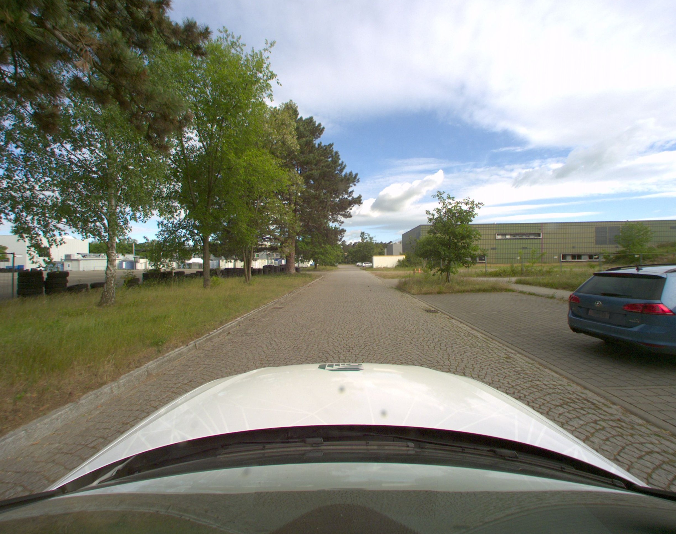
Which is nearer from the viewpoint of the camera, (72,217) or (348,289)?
(72,217)

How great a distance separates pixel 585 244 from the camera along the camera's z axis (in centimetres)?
6428

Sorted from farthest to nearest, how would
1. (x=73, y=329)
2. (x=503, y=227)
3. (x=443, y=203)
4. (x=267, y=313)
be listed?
(x=503, y=227) > (x=443, y=203) > (x=267, y=313) > (x=73, y=329)

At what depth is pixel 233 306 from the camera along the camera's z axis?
8.48 meters

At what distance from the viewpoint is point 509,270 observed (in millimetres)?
24621

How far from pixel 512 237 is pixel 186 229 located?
71.5m

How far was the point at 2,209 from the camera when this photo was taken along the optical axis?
7383mm

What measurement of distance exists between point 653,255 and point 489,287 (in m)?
57.1

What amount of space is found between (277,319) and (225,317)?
4.75 feet

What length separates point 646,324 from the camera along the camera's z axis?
12.7 feet

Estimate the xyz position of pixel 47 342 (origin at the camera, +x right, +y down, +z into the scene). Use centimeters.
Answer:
(-434, 112, 402)

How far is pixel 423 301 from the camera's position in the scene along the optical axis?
1135cm

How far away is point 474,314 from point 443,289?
527cm

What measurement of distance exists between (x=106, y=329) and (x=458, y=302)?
1052 cm

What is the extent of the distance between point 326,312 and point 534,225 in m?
74.3

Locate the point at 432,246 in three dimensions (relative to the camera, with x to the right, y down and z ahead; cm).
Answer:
(521, -113, 1478)

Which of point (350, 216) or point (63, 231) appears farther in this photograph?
point (350, 216)

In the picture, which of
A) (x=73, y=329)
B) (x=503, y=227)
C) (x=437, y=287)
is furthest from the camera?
(x=503, y=227)

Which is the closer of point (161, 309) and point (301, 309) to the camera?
point (161, 309)

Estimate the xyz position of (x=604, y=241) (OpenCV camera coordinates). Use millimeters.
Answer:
(63297, -6056, 64188)

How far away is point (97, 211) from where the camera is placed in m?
8.61

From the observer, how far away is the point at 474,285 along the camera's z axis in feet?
50.2

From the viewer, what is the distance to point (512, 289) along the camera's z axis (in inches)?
525
